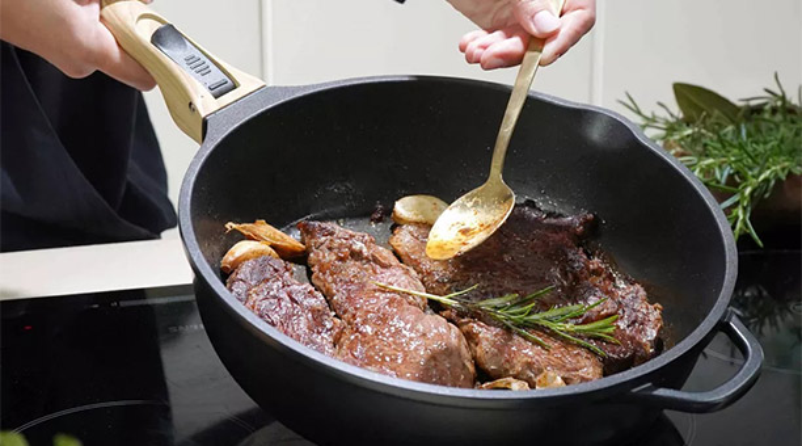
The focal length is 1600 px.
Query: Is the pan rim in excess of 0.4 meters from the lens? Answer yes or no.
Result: Yes.
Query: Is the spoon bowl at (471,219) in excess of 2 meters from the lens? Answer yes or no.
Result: No.
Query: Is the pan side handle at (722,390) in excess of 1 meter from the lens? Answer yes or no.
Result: No.
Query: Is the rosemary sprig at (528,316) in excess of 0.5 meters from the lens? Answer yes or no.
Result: Yes.
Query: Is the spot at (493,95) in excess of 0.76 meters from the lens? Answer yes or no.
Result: Yes.
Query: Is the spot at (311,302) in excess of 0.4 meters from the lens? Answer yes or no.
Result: Yes.
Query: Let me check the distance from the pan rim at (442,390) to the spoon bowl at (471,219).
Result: Approximately 0.214 meters.
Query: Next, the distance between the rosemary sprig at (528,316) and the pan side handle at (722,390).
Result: Approximately 0.145 meters.
